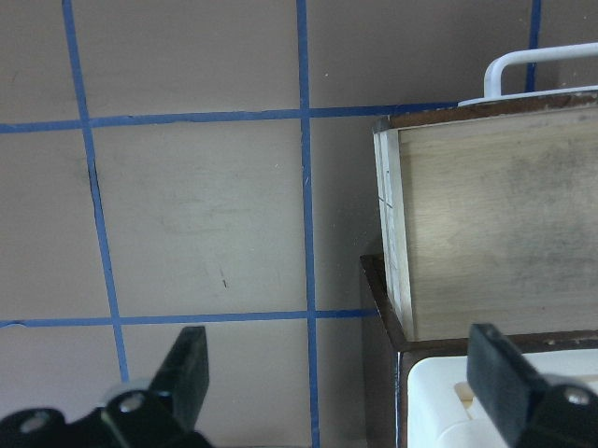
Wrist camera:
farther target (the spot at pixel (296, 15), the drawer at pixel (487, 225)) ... the spot at pixel (296, 15)
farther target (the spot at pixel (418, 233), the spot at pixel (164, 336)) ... the spot at pixel (164, 336)
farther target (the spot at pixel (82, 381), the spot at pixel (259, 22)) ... the spot at pixel (82, 381)
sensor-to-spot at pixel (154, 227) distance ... 503 millimeters
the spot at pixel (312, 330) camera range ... 533 millimeters
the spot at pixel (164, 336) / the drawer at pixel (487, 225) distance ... 392 millimeters
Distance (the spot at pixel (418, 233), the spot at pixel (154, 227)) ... 300 millimeters
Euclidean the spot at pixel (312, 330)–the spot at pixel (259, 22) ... 353 millimeters
